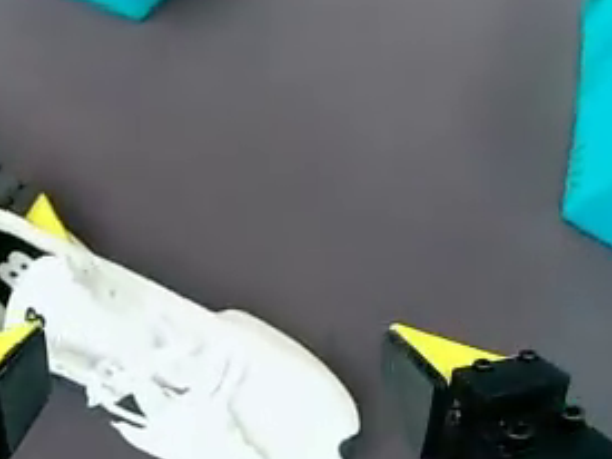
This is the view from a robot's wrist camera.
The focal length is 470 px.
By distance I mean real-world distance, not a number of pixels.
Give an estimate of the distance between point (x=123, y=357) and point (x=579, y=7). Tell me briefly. approx 57.1 centimetres
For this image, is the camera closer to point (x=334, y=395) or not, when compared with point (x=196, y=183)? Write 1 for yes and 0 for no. 1
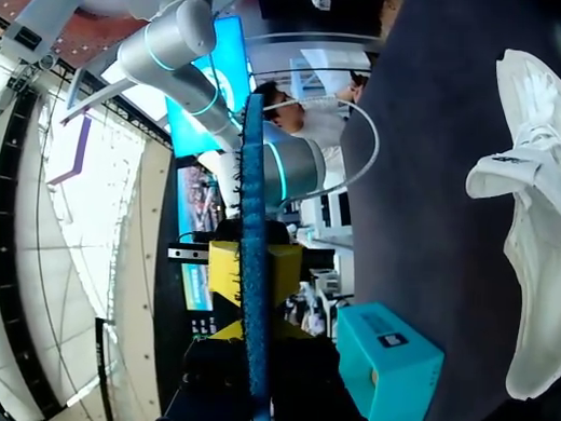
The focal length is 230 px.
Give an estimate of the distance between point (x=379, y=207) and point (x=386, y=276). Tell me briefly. approx 20.0 centimetres
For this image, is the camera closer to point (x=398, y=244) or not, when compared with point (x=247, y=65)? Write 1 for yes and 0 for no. 1
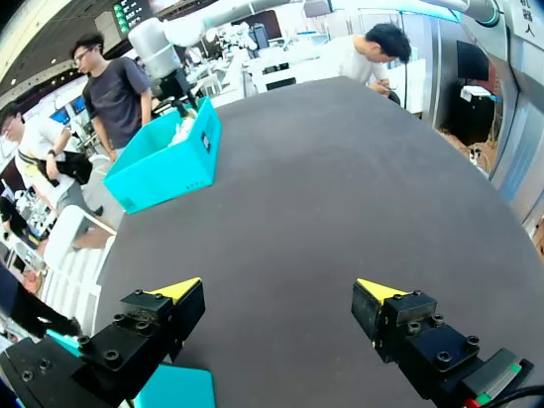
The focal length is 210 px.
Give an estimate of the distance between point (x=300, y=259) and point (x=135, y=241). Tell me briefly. approx 41.2 centimetres
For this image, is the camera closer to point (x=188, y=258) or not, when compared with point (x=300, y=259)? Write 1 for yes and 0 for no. 0
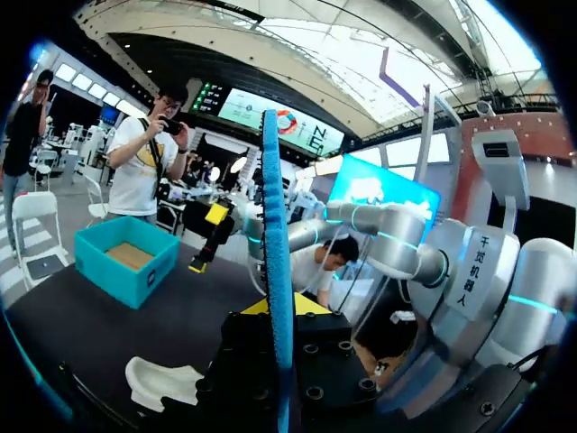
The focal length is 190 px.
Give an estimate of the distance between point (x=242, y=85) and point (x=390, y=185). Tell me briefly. approx 673.7 centimetres
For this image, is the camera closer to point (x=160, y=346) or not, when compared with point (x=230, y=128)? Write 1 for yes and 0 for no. 1
